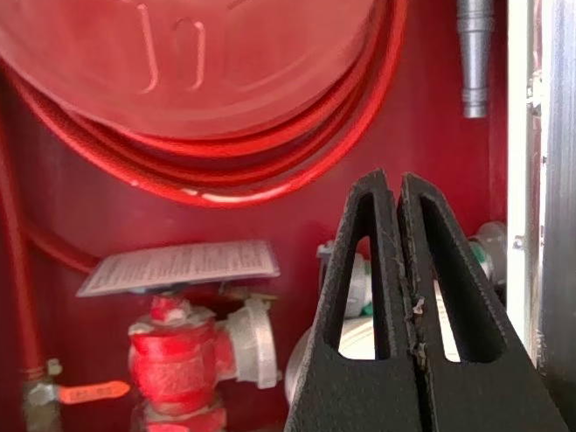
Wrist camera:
- point (332,203) depth: 28.2 inches
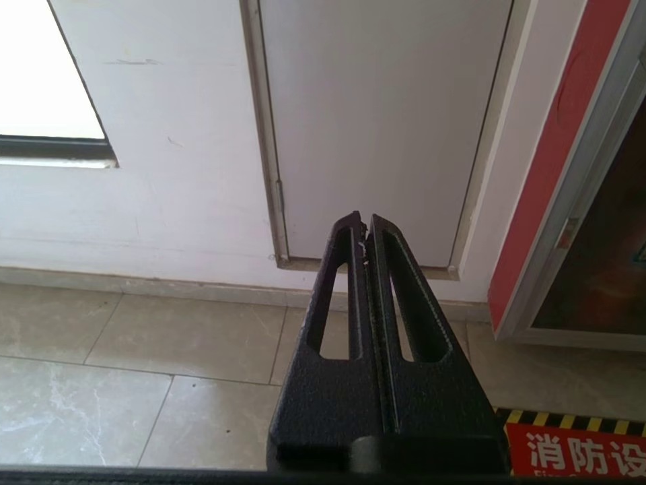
- the tiled floor @ (95,376) depth: 52.7 inches
